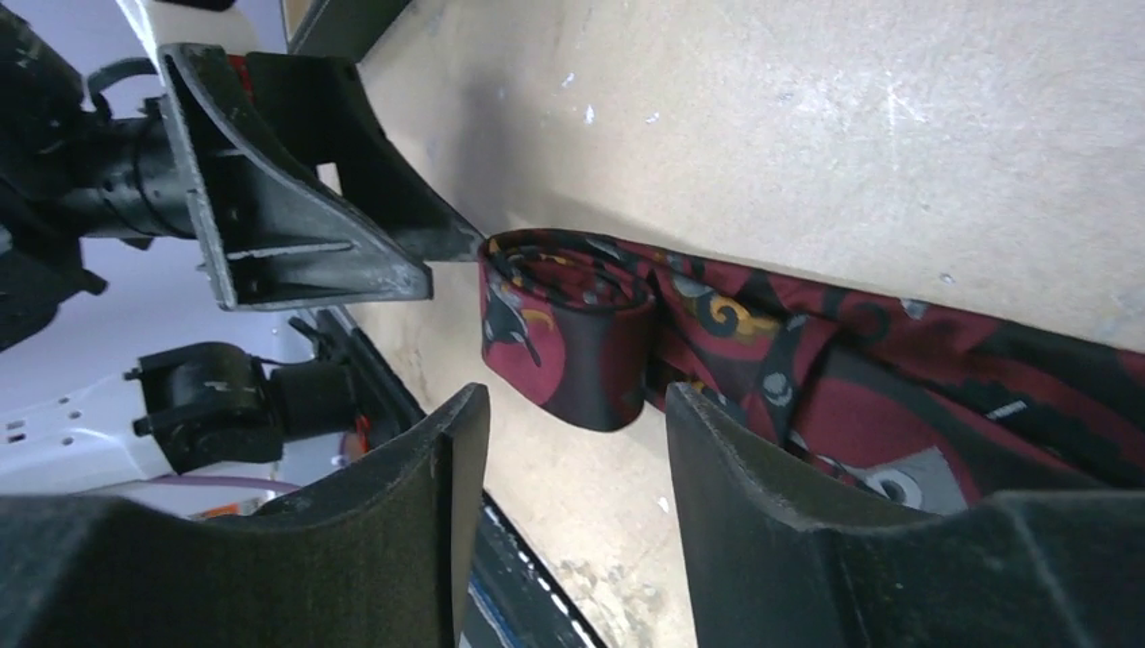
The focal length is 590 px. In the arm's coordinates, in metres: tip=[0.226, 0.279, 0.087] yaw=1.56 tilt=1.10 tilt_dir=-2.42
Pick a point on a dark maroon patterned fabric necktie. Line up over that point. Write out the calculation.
Dark maroon patterned fabric necktie: pixel (948, 405)
Where the gripper would land: (732, 361)
Offset right in the image ≈ 0.062 m
Offset up in the image ≈ -0.001 m
Image right, in the arm's axes = (cos(yaw), sin(yaw)) = (cos(1.56), sin(1.56)) = (0.011, 1.000)
Image up, in the arm's axes = (-sin(yaw), cos(yaw)) = (-1.000, 0.011)
Move = offset right × image right + offset up × image up = 0.062 × (0.011, 1.000) + (-0.001) × (-1.000, 0.011) = (0.002, 0.062) m
Goal = tip + move = (0.226, 0.279) + (0.002, 0.062) = (0.228, 0.341) m
Length of the move = √(0.002² + 0.062²) = 0.062 m
Lined up before moving (within 0.02 m)? 0.062 ≥ 0.02, so no
